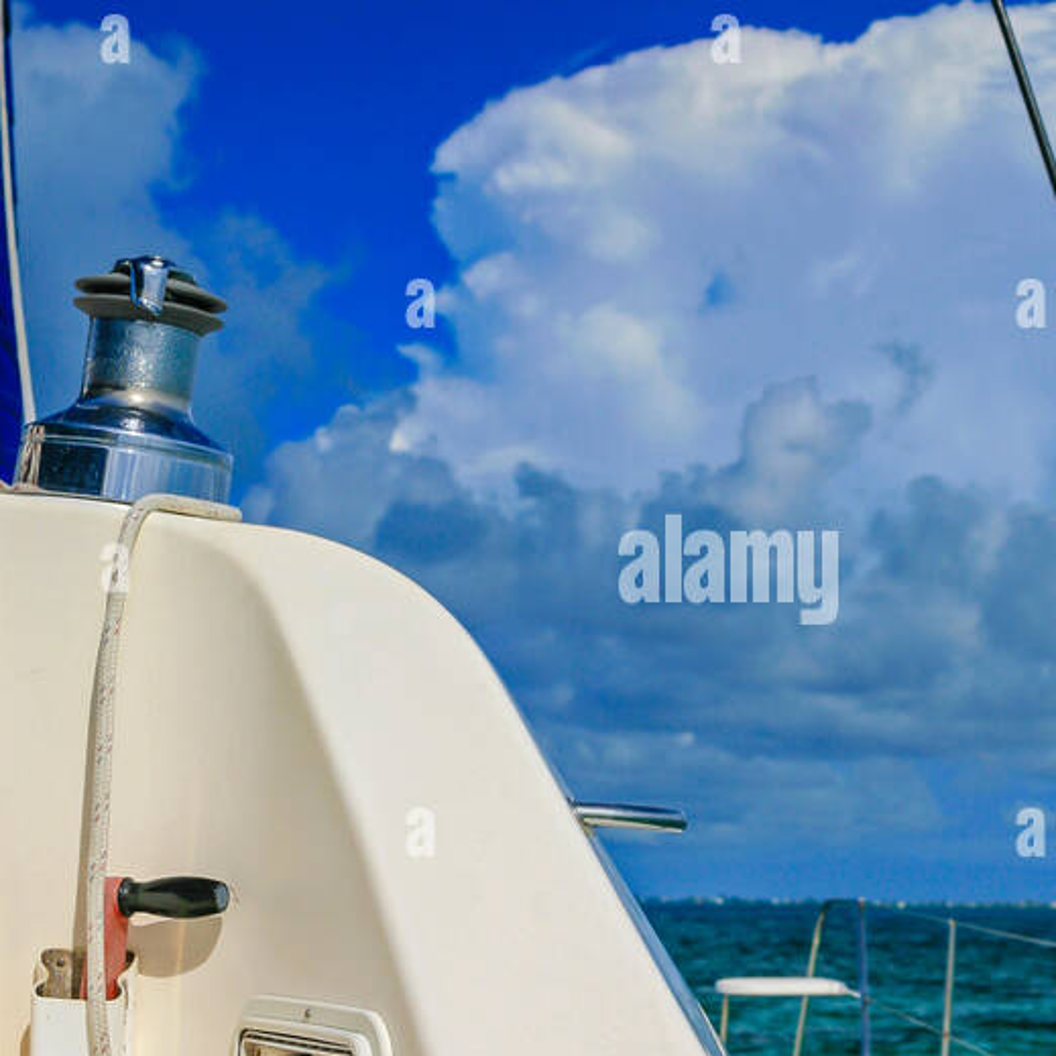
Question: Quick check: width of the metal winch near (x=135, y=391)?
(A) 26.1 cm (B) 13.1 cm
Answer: B

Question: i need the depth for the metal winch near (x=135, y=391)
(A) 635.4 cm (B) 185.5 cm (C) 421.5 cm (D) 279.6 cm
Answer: B

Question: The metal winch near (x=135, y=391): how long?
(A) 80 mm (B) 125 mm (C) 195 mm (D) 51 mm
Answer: C

